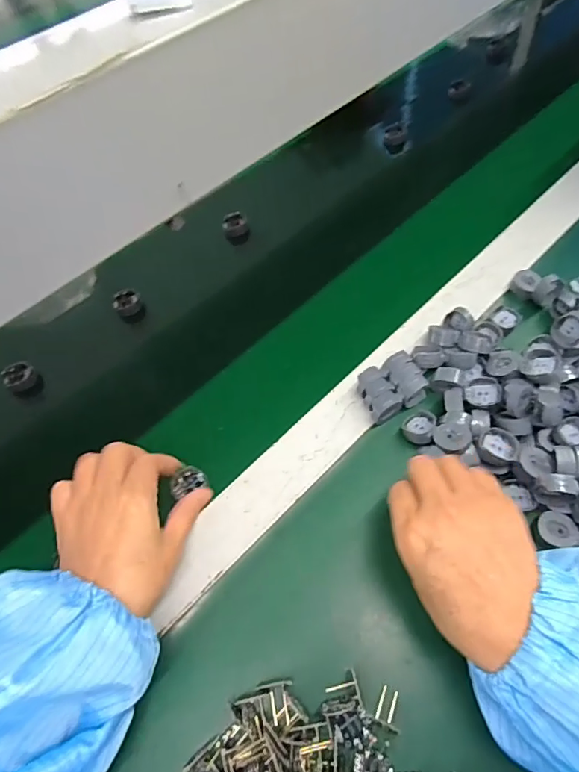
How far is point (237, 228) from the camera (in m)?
0.55
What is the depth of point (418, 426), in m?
0.39
